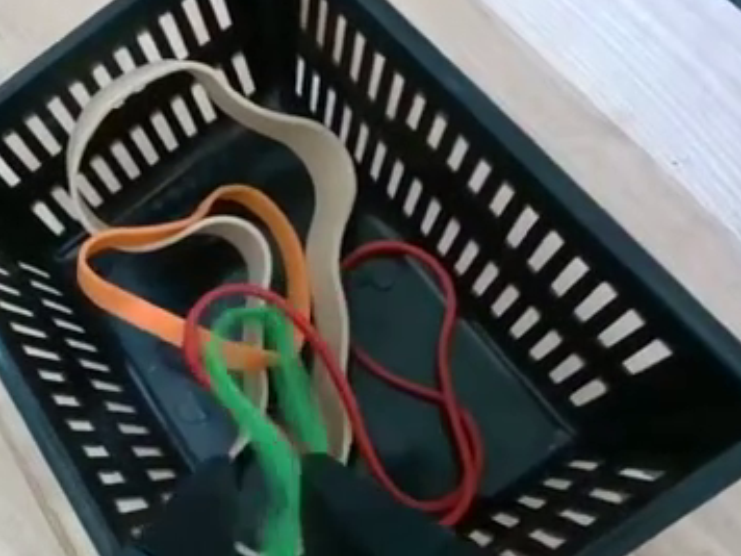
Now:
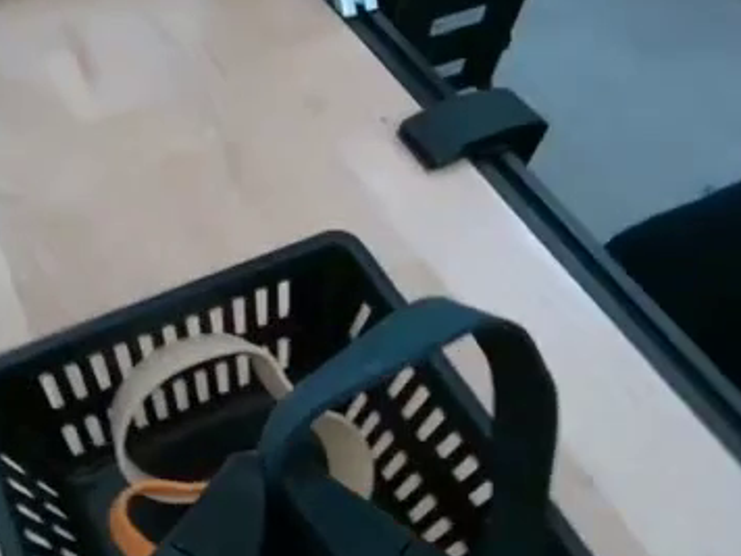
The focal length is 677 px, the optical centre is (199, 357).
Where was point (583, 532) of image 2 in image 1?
[607, 186]
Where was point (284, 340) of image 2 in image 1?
[238, 57]
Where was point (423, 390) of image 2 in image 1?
[382, 60]
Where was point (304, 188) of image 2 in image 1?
out of view
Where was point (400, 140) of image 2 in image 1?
out of view
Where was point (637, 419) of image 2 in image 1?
[673, 43]
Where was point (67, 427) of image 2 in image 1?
[37, 206]
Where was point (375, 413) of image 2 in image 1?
[347, 108]
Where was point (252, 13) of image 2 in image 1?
out of view
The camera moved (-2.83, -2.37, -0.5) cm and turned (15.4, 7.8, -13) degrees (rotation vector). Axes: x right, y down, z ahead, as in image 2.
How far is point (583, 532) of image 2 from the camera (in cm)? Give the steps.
In image 1: (607, 186)
Lens distortion: small
Without the rotation = (607, 186) rotated by (-15.4, -7.8, 13) degrees = (492, 453)
Parallax in x = 492 - 583 = -91 px
Pixels from centre = 492 - 199 = 293 px
Depth = (focal length * move right - pixels from centre * move ahead) / parallax = (677 * (-2.83) - 293 * (-0.5)) / (-91) = (-1915.91 - (-146.5)) / (-91) = -1769.41 / (-91) = 19.4 cm
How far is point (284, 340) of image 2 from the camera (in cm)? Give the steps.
In image 1: (238, 57)
Lens distortion: small
Without the rotation = (238, 57) rotated by (-15.4, -7.8, 13) degrees = (188, 260)
Parallax in x = 188 - 284 = -96 px
Pixels from centre = 188 - 199 = -11 px
Depth = (focal length * move right - pixels from centre * move ahead) / parallax = (677 * (-2.83) - (-11) * (-0.5)) / (-96) = (-1915.91 - 5.5) / (-96) = -1921.41 / (-96) = 20.0 cm
